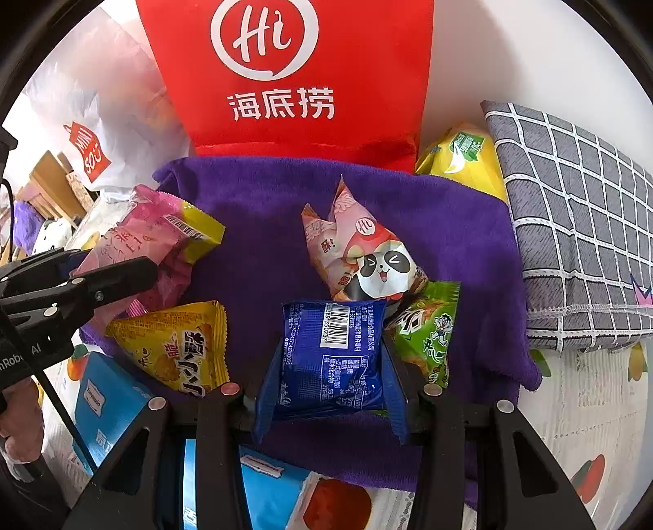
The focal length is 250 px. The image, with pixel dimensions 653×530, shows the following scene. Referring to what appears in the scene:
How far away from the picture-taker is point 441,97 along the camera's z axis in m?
0.197

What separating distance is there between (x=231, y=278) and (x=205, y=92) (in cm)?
16.6

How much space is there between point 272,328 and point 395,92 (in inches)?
7.15

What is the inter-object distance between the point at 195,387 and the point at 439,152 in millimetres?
255

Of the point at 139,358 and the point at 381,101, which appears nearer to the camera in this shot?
the point at 139,358

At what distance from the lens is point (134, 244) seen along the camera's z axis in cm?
10.8

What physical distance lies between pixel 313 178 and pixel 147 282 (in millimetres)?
152

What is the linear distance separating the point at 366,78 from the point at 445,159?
0.097 metres

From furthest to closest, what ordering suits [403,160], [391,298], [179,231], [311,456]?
[403,160], [179,231], [391,298], [311,456]

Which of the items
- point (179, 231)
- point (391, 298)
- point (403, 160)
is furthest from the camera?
point (403, 160)

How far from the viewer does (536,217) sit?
5.41 inches

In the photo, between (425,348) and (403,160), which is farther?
(403,160)

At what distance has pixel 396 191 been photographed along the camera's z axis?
18.7 cm

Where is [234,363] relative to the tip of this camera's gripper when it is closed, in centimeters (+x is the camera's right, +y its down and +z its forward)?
(-6.5, 2.0, 2.1)

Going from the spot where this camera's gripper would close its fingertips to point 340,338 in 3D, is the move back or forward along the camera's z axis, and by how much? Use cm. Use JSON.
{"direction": "back", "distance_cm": 2.0}

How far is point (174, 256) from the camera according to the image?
0.527 ft

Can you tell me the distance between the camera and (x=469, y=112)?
198 millimetres

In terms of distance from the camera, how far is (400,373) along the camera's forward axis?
0.279 ft

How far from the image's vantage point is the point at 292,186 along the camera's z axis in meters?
0.210

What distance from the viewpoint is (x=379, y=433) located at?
11.9cm

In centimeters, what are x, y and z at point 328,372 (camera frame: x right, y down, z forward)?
(-0.1, 3.9, 9.8)

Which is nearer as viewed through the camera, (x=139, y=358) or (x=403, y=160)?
(x=139, y=358)

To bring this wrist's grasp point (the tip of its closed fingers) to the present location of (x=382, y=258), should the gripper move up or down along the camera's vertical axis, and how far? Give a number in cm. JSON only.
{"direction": "up", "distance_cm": 4.7}

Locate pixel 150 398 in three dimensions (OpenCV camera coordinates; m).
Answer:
(-0.095, 0.063, 0.095)

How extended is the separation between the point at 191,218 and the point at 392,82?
169mm

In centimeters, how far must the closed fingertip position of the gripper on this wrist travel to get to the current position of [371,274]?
4.3

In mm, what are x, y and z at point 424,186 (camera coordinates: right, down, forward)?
(73, -72, 180)
